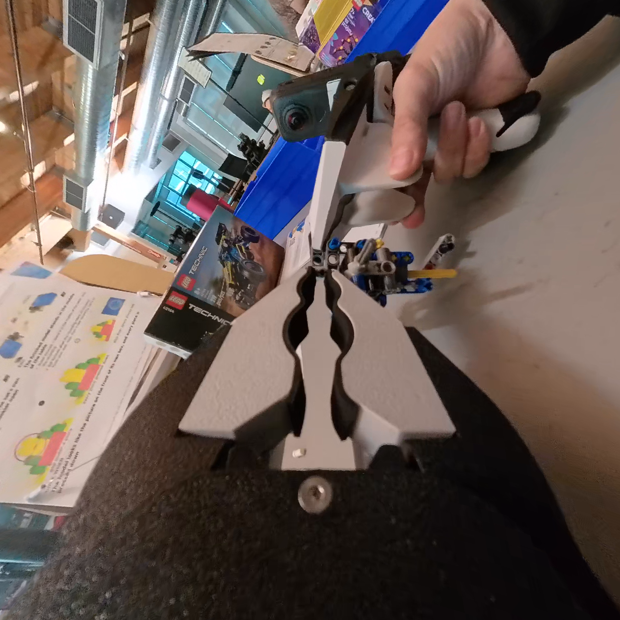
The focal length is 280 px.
Any idea how far the grey table @ x=561, y=258 is from point x=482, y=72?
[1] 19 inches
[2] 8 inches
[3] 5 inches
[4] 12 inches
3
Between the grey table @ x=561, y=258 and the Lego set box @ x=219, y=287, what's closest to the camera?
[1] the Lego set box
[2] the grey table
2
How far into the scene is point x=416, y=210, counting from the camera?
[1] 4 inches
[2] 7 inches
2
How far does the yellow axle @ x=431, y=273 lie from the point of view of this shot?
[1] 3 inches
[2] 6 inches
2
Pick the farther one: point x=329, y=302 or point x=252, y=416.
[1] point x=252, y=416
[2] point x=329, y=302
2
From the camera, how far is point x=475, y=144?
[1] 4 inches
[2] 7 inches
2
Who is nearer to the camera, point x=403, y=60 or point x=482, y=72?
[1] point x=403, y=60
[2] point x=482, y=72
2
